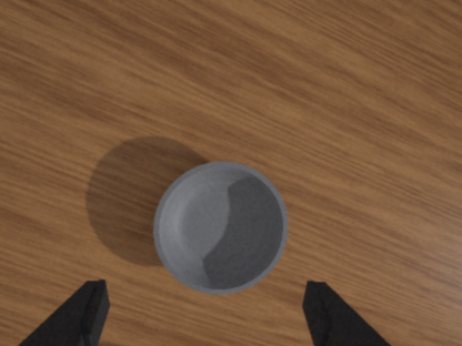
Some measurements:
In the photo, the point at (x=124, y=213) is found to the left of the gripper.
The left-right offset of the point at (x=261, y=159) with respect to the end effector is 3.2 centimeters right.
The axial distance from the jaws to the bowl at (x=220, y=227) is 8.9 centimeters.
Measured sideways from the fingers, the position of the bowl is 0.8 centimeters right.
With the gripper as reference, the point at (x=370, y=186) sits to the right.
